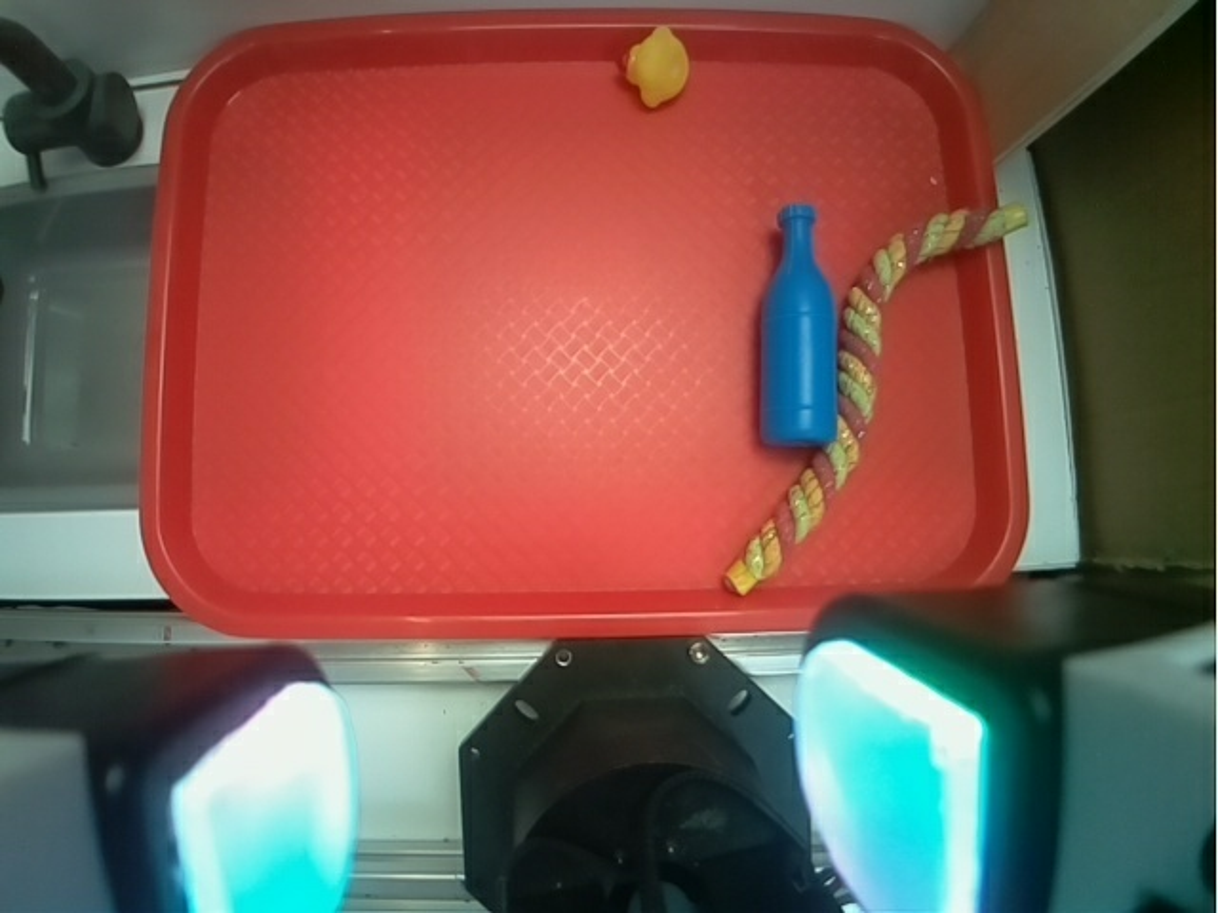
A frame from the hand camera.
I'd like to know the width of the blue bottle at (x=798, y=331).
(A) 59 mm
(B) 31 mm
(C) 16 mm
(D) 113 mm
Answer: (B)
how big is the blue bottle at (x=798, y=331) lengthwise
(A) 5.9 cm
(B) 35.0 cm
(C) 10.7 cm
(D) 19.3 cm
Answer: (C)
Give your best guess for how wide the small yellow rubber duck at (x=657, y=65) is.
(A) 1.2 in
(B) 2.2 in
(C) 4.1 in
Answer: (A)
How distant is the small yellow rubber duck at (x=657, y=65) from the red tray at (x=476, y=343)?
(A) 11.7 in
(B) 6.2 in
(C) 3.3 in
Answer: (B)
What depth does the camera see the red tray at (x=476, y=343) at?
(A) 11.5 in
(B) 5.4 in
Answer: (A)
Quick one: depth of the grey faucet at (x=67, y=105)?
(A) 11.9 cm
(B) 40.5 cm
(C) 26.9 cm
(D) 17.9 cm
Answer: (C)
